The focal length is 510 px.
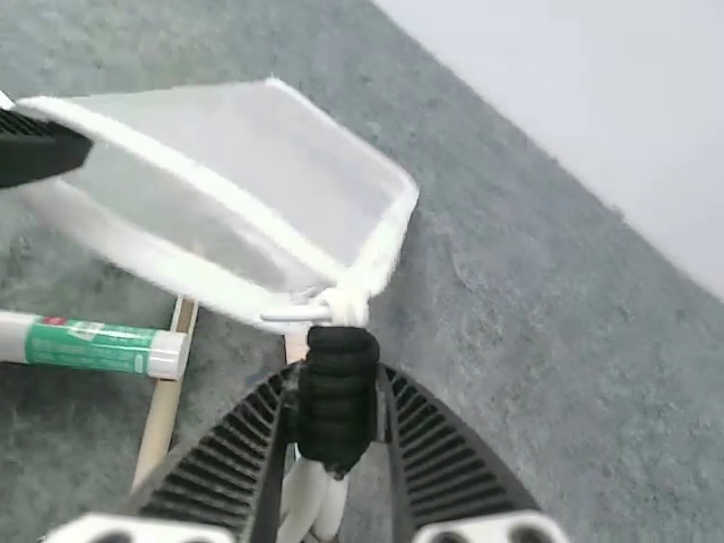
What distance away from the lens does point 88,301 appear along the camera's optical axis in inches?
9.48

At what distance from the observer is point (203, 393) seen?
9.35 inches

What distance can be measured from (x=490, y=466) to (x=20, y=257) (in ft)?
0.795

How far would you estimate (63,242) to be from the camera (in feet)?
0.825

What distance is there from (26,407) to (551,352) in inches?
11.13

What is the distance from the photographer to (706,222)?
410 mm

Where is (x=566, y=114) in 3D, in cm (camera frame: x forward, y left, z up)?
(42.8, -16.2, 13.1)

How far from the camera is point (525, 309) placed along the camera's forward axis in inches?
13.33

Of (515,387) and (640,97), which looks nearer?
(515,387)

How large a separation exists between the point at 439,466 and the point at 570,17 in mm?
401

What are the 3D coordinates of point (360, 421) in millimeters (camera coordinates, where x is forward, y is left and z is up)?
(123, 3, -36)

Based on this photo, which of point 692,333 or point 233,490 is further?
point 692,333

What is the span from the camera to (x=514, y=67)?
0.432 m

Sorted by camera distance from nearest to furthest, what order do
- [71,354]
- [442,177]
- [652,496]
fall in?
[71,354]
[652,496]
[442,177]

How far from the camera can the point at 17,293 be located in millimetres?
231

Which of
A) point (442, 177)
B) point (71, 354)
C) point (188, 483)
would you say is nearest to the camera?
point (188, 483)

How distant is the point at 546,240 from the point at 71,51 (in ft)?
1.135

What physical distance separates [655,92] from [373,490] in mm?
349

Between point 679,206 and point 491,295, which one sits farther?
point 679,206

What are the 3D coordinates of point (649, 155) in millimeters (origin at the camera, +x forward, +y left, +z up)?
(409, -221, 93)

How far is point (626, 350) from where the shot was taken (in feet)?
1.170

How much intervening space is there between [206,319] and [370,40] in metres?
0.301

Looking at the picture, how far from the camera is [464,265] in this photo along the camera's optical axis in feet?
1.113
